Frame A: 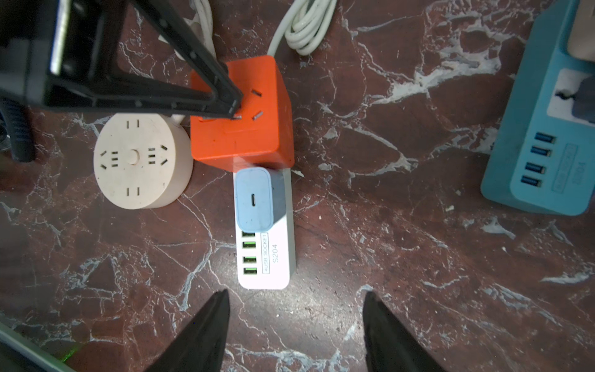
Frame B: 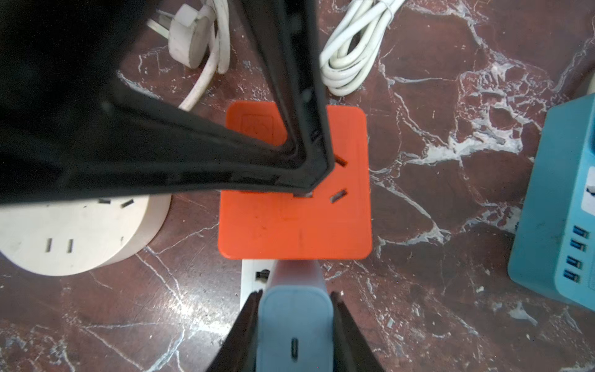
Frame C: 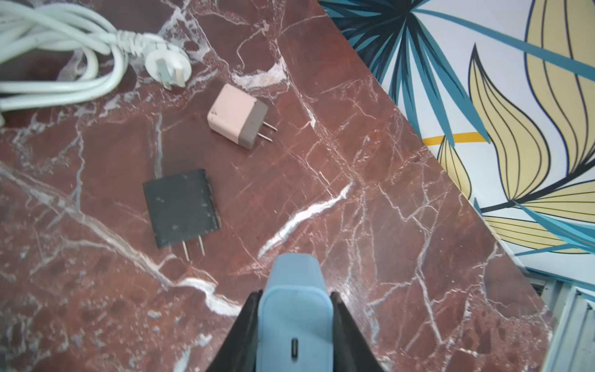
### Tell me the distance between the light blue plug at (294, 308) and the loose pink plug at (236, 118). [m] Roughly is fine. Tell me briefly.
Around 0.16 m, point to point.

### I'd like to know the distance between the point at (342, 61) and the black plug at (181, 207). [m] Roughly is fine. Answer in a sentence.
I get 0.25 m.

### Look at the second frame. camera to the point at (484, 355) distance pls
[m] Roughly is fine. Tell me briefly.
0.17 m.

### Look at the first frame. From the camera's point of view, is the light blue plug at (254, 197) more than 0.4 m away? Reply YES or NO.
NO

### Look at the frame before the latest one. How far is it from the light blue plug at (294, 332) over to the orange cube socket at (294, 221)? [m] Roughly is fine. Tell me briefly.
Estimated: 0.04 m.

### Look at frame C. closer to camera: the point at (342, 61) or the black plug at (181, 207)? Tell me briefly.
The black plug at (181, 207), it seems.

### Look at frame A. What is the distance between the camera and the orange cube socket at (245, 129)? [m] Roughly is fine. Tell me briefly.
About 0.13 m from the camera.

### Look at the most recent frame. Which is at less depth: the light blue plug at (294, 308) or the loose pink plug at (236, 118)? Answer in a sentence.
The light blue plug is closest.

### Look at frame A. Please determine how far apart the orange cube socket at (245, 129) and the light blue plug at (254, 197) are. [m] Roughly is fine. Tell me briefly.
roughly 0.04 m

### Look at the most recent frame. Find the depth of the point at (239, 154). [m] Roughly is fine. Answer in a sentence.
I'd estimate 0.22 m.

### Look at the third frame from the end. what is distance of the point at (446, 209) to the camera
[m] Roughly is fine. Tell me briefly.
Approximately 0.19 m.

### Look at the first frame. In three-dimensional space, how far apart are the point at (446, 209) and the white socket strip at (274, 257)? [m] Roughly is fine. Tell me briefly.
Around 0.16 m, point to point.

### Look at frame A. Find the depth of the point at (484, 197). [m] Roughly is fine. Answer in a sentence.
I'd estimate 0.19 m.

